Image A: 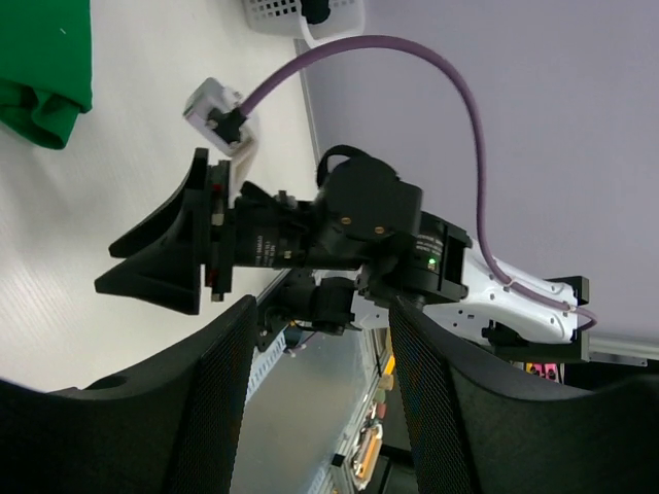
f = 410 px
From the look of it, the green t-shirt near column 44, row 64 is 12 inches from the camera.
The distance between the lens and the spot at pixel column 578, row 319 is 17 inches.
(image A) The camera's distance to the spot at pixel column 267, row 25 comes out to 22 inches.
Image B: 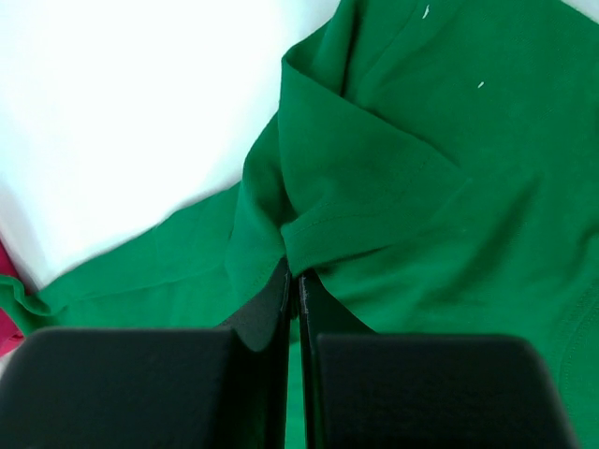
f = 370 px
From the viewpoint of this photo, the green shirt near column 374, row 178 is 6 inches away.
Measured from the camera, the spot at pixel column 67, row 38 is 10 inches away.
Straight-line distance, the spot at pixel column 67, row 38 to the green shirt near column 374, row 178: 9 inches.
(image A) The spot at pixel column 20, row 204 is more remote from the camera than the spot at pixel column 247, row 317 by 8 inches.
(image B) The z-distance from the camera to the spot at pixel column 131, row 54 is 9 inches.
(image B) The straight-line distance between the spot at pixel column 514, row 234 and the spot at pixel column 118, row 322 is 12 inches.
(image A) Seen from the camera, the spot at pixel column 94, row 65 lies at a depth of 15 inches.
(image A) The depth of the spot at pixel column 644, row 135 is 25 inches.
